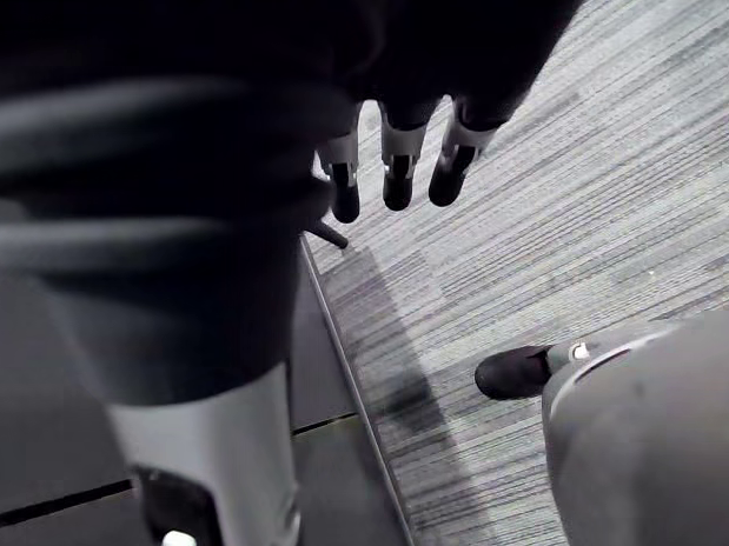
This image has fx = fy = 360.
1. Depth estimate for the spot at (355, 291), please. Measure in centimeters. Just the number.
74.3
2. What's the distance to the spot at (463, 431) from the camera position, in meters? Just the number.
0.589
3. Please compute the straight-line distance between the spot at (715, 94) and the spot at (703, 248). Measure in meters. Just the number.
0.224
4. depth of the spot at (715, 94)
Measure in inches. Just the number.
20.3
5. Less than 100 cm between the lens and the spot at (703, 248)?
Yes
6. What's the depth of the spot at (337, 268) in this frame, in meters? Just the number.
0.775
